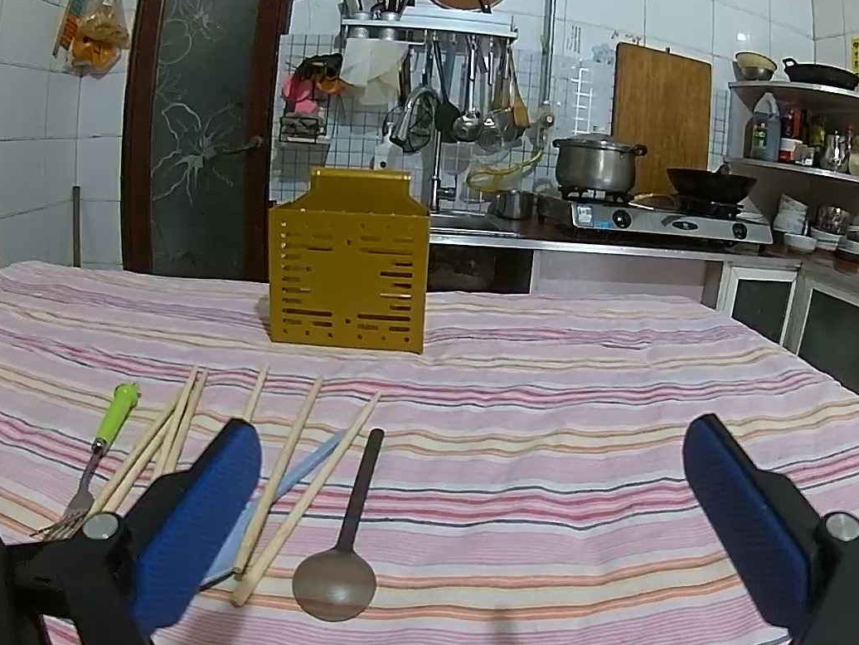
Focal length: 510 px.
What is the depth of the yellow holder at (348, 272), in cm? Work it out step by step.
Physical size ≈ 15.1 cm
Edges: (269, 254), (427, 263)
Apparent size = √((427 - 269)² + (263 - 254)²) = 158 px
Depth = focal length × physical size / apparent size = 510 × 15.1 / 158 = 48.7 cm
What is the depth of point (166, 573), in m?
0.060
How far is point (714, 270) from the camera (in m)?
1.399
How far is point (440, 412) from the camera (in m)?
0.362
